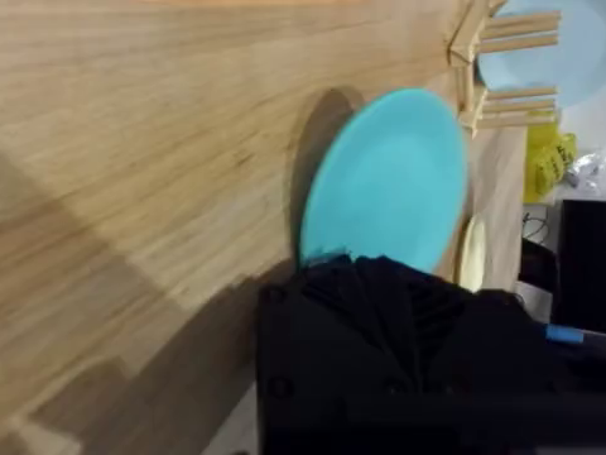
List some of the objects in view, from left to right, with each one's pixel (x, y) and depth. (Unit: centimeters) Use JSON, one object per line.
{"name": "light blue plate", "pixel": [392, 183], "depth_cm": 17.2}
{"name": "wooden dish rack", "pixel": [479, 33], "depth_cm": 37.8}
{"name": "yellow plastic bag", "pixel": [549, 153], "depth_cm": 187.3}

